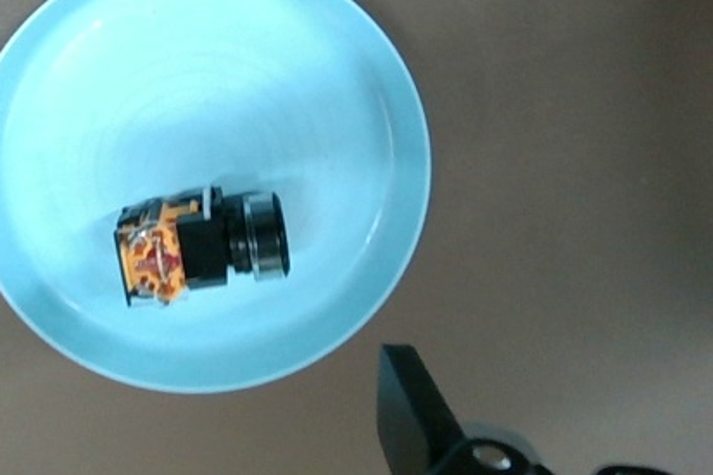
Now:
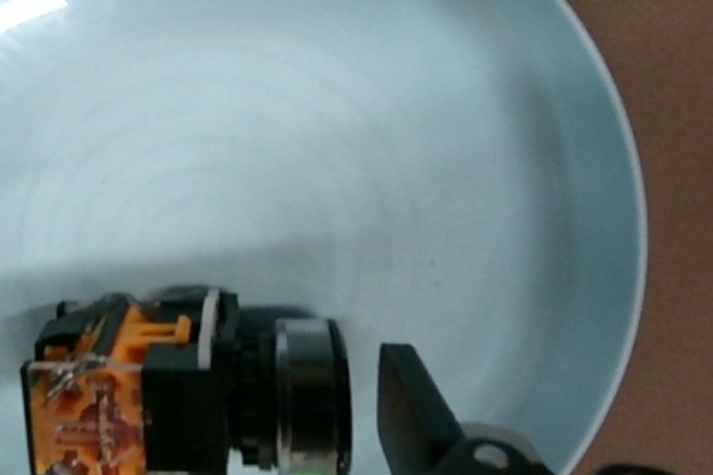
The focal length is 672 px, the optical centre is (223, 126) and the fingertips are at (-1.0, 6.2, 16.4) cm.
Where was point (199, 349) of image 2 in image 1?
[203, 211]
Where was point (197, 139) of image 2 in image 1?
[188, 104]
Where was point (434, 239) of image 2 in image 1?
[324, 145]
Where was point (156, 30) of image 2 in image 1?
[157, 48]
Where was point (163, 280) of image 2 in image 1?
[178, 186]
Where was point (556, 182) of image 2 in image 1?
[384, 108]
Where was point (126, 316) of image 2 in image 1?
[162, 207]
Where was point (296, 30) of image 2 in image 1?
[234, 40]
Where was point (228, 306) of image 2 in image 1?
[216, 192]
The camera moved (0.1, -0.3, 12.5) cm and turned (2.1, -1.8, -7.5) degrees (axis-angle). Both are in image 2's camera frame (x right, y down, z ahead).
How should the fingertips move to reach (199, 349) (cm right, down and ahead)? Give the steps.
Match in image 1: (203, 211)
Lens distortion: small
Without the rotation = (203, 211) rotated by (-2.1, 1.8, 7.5) degrees = (211, 234)
Shift in y = 234 - 349 = -115 px
Pixels from centre = 234 - 126 = 108 px
Depth = (focal length * move down - pixels from centre * move ahead) / shift = (672 * (-0.3) - 108 * 12.5) / (-115) = (-201.6 - 1350) / (-115) = -1551.6 / (-115) = 13.5 cm
Right of the camera = (x - centre x) * depth / focal length = (199 - 223) * 13.5 / 672 = -0.5 cm
Down from the camera = (y - centre y) * depth / focal length = (349 - 126) * 13.5 / 672 = 4.5 cm
From the fingertips = (right, down, depth) - fingertips = (-0.5, 4.5, 13.5) - (-1.0, 6.2, 16.4) = (0.5, -1.7, -2.9) cm
Is that point where the fingertips would close? no
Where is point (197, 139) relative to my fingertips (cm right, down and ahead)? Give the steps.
Match in image 1: (188, 104)
Lens distortion: small, but the point shifts too little to triangulate reliably
Depth by eye ≈ 15.2 cm
Right of the camera = (x - centre x) * depth / focal length = (197 - 223) * 15.2 / 672 = -0.6 cm
Down from the camera = (y - centre y) * depth / focal length = (139 - 126) * 15.2 / 672 = 0.3 cm
From the fingertips = (right, down, depth) - fingertips = (-0.6, 0.3, 15.2) - (-1.0, 6.2, 16.4) = (0.4, -5.9, -1.2) cm
Is that point where the fingertips would close? no
